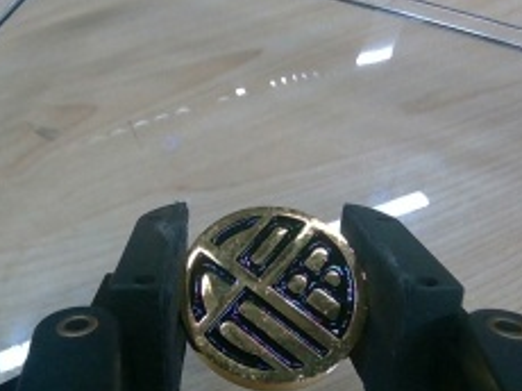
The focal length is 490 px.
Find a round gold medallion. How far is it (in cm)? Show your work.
Pixel: (273, 314)
Edge pixels: (274, 208), (274, 389)
Span in the image = 389 - 208 = 181 px
Actual span ≈ 3.5 cm
Distance from the camera = focal length · actual span / span in the image = 490 · 3.5 / 181 = 9.5 cm
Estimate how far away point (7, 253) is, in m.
0.166
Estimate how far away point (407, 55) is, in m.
0.201
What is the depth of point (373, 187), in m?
0.171
